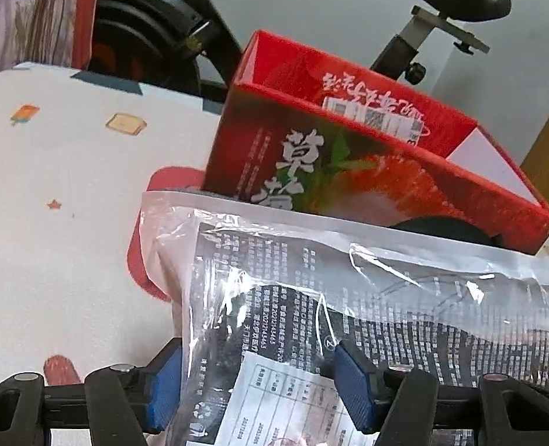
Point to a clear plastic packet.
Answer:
[386, 308]

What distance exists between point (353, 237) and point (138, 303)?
163 mm

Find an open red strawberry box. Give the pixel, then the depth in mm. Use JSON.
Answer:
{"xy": [386, 168], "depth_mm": 315}

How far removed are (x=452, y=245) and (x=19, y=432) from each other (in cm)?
18.2

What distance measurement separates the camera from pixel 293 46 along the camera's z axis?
1.559ft

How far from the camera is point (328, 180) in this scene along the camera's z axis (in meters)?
0.324

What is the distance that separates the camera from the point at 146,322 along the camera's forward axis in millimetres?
267

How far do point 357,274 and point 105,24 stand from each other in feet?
2.907

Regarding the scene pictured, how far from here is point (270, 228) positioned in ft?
0.567

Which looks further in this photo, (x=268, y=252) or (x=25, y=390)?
(x=268, y=252)

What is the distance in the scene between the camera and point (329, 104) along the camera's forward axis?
0.512m

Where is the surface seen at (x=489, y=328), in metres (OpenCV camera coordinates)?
(0.097, 0.046, 0.177)

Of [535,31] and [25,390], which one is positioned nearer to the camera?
[25,390]

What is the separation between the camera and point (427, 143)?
53.2 cm

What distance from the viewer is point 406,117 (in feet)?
1.687

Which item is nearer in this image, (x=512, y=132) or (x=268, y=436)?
(x=268, y=436)

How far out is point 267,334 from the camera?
15.4 centimetres

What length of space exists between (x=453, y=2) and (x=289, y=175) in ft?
2.418

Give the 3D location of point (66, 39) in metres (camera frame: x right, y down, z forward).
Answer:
(-0.340, -0.308, 0.619)
